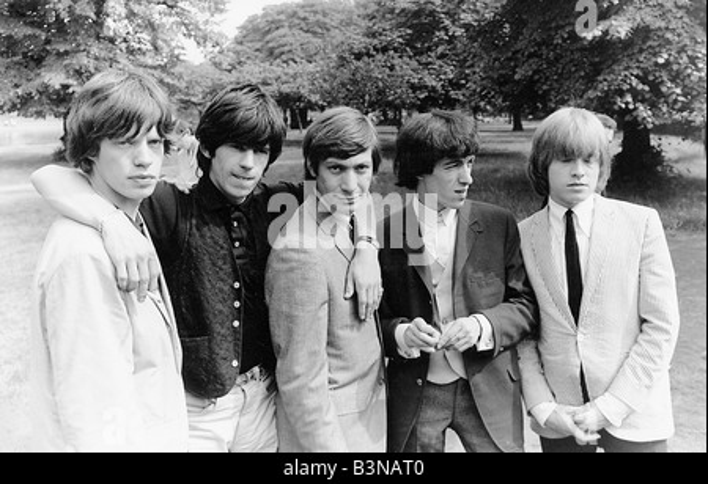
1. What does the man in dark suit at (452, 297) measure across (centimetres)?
39.9 centimetres.
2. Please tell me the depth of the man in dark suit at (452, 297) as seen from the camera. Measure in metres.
2.381 metres.
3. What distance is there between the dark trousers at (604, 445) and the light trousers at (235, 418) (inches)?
39.7 inches.
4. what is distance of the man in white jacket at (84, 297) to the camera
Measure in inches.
75.7 inches.
